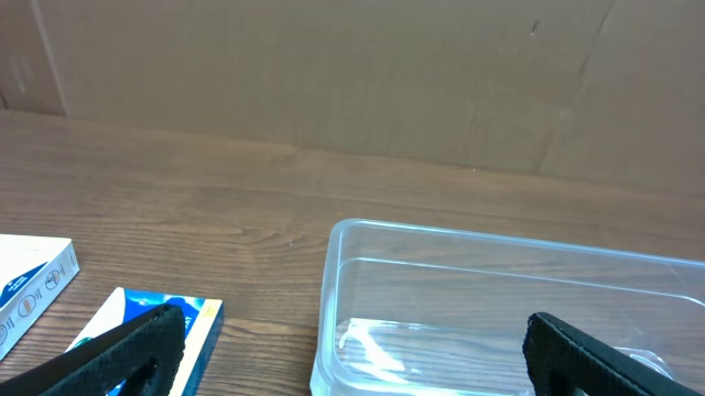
How far should you strafe to line up with the white box at (38, 257)?
A: 241 mm right B: 241 mm left

B

How far left/right must the TCP travel to sit in line with the container at (434, 290)?
A: 68 mm right B: 68 mm left

A

